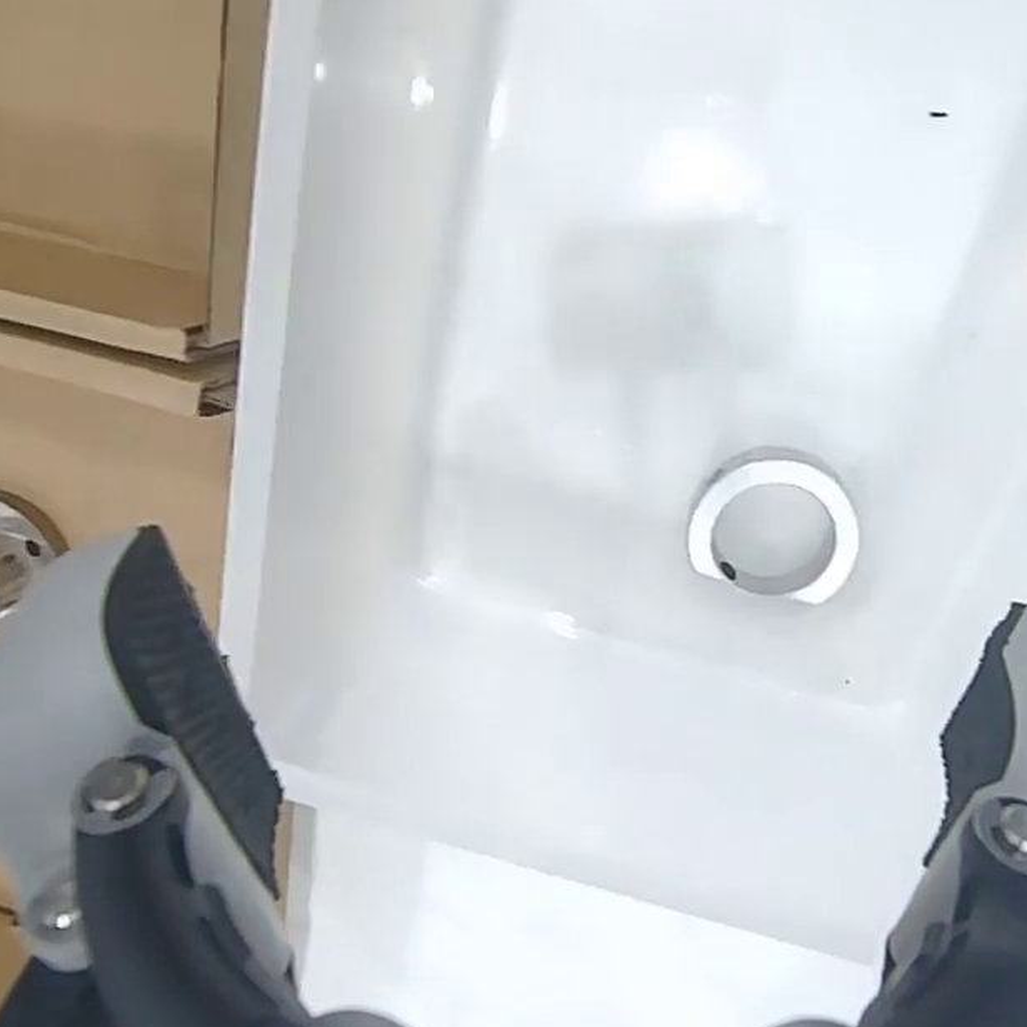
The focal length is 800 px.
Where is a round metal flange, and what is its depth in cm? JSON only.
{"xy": [766, 467], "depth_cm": 22.5}
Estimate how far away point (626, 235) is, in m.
0.220
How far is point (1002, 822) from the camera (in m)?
0.081
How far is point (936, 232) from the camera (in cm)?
21.0
